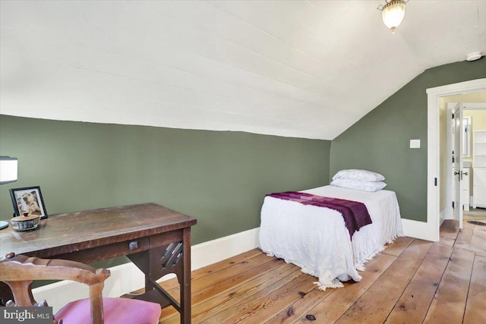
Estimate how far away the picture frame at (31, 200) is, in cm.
141.7
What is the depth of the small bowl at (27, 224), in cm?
125.8
